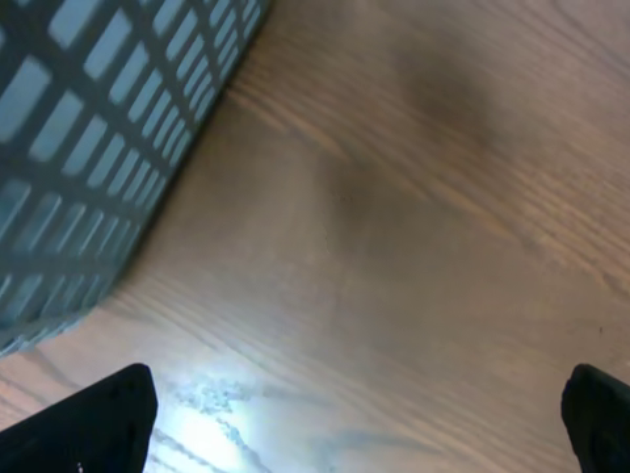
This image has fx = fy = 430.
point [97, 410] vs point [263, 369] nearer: point [97, 410]
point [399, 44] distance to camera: 376 millimeters
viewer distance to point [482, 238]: 355 millimeters
